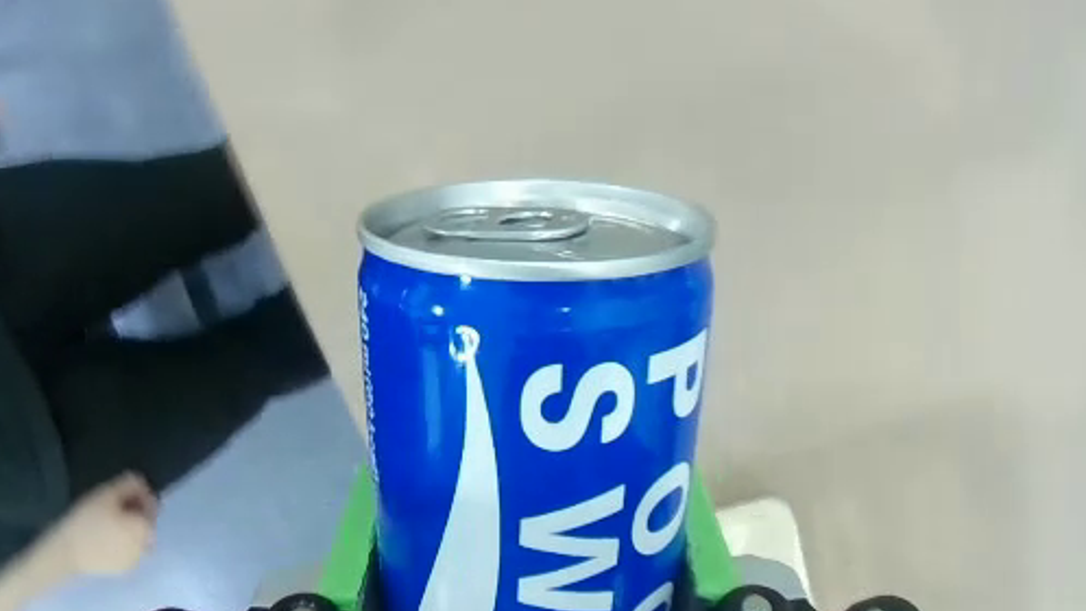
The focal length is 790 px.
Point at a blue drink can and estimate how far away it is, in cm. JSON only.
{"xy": [537, 310], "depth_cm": 9.1}
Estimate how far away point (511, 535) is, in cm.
9.9
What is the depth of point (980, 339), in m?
0.38
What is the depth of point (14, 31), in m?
1.56
